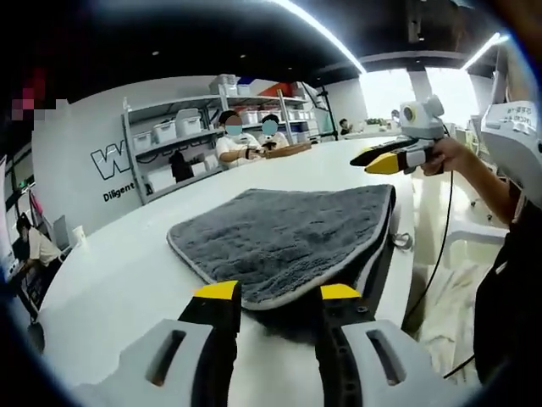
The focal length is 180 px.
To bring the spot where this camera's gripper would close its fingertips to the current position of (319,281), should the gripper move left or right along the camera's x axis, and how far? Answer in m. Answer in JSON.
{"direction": "right", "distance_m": 0.033}

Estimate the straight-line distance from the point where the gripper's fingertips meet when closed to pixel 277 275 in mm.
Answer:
25

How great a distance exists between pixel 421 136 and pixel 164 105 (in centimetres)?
261.5

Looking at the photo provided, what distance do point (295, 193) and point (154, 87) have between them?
3209 millimetres

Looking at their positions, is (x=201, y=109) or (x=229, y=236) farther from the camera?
(x=201, y=109)

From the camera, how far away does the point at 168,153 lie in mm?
2405

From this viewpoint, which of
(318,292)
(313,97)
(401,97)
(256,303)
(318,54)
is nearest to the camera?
(318,292)

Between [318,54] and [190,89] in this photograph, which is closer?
[190,89]

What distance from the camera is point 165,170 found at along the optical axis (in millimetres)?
2085

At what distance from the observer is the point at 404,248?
0.490ft

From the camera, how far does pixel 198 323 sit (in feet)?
0.205

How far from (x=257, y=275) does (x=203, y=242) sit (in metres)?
0.122

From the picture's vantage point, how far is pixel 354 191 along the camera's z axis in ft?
0.820

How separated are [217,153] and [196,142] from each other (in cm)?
138.7

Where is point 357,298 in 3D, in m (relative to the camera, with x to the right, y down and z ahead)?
(0.043, 0.049, 0.076)

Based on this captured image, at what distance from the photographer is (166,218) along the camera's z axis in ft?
1.583

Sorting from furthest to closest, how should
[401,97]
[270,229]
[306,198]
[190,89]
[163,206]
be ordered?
[401,97] → [190,89] → [163,206] → [306,198] → [270,229]

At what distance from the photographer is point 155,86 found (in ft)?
6.556

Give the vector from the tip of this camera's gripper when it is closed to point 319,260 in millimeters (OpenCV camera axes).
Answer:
(41, -3, 17)

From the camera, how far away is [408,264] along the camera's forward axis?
0.434 feet

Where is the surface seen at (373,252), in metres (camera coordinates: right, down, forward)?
(0.086, 0.043, 0.136)

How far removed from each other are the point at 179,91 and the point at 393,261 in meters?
3.457

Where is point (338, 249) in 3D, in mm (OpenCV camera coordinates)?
(57, 41, 150)

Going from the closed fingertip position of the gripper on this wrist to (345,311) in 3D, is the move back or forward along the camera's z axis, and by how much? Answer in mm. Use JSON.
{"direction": "back", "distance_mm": 58}

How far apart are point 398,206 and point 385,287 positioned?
6.71 inches

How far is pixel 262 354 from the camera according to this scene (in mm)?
95

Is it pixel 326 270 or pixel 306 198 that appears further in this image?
pixel 306 198
